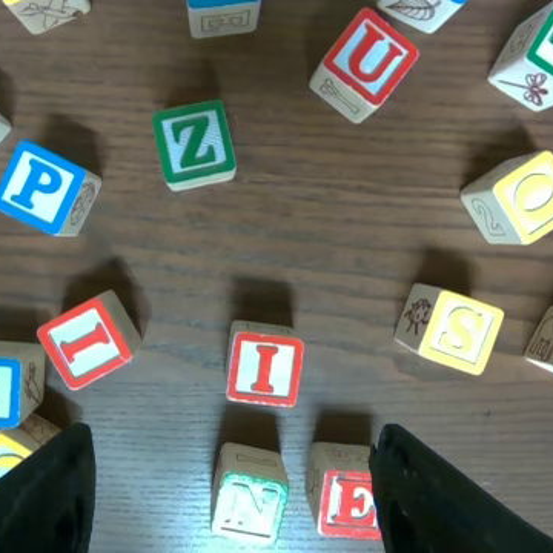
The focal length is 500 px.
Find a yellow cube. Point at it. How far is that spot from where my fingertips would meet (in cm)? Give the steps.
Where the fingertips would meet: at (224, 453), depth: about 9.5 cm
Yellow cube: at (449, 324), depth: about 21.1 cm
Forward = object depth - fingertip depth = 21.1 - 9.5 = 11.6 cm
Right of the fingertips: about 9.4 cm
Down from the fingertips: about -1.3 cm
Distance = sqrt(forward^2 + right^2 + down^2) = sqrt(11.6^2 + 9.4^2 + (-1.3)^2) = 15.0 cm
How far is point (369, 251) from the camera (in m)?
0.237
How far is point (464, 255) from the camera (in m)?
0.239
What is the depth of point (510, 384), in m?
0.245
